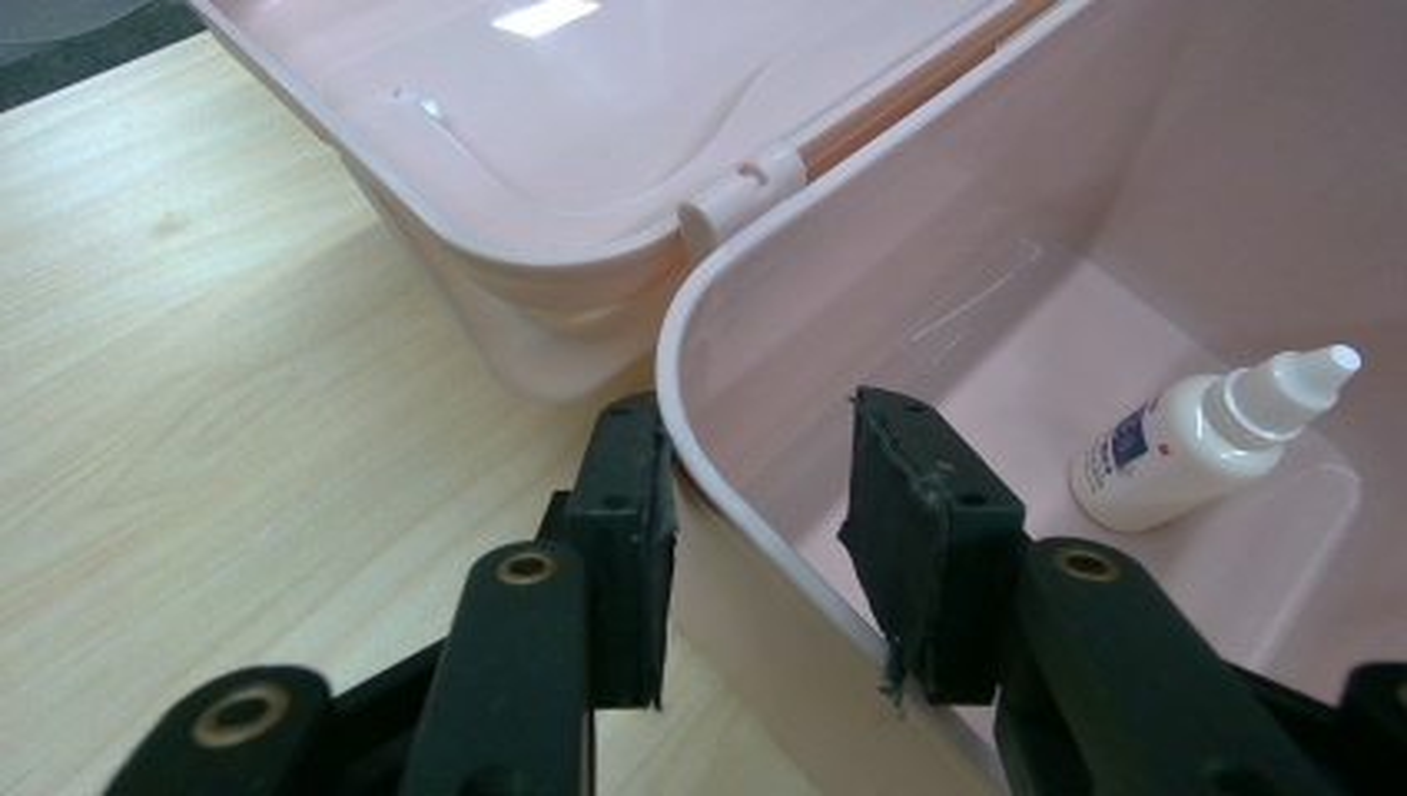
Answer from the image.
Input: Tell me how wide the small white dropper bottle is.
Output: 3.0 cm
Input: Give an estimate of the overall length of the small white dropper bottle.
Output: 8.2 cm
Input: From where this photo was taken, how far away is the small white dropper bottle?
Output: 18.1 cm
